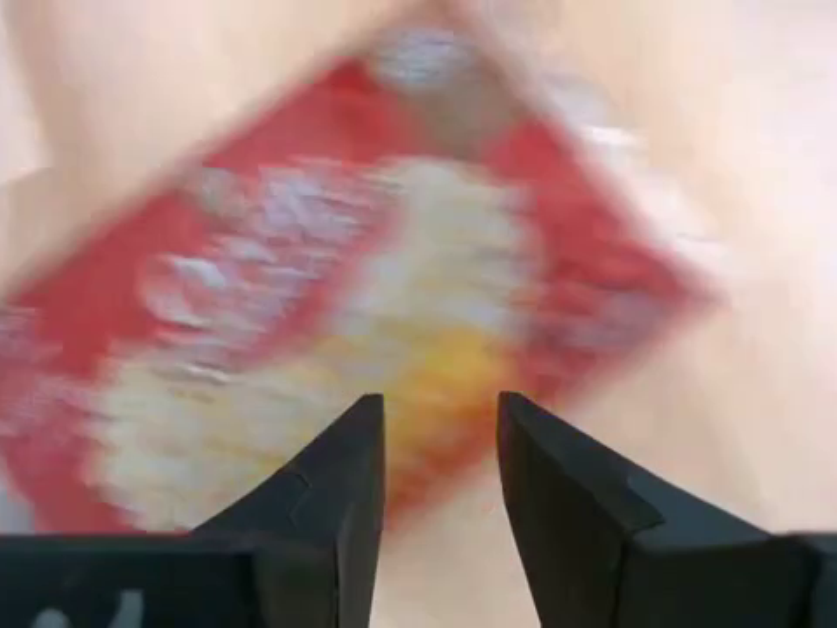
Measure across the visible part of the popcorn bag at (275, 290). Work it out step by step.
Actual span ≈ 11.1 cm
Opposite edges: (186, 166), (428, 503)
Span in the image = sqrt((428 - 186)^2 + (503 - 166)^2) = 415 px
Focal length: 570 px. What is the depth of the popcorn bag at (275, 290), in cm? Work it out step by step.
Depth = focal length * actual span / span in the image = 570 * 11.1 / 415 = 15.2 cm
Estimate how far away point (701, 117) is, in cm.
15.2
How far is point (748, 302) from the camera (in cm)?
14.3
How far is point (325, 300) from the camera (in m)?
0.149
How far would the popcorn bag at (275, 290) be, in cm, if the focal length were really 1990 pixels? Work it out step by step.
Depth = focal length * actual span / span in the image = 1990 * 11.1 / 415 = 53.2 cm
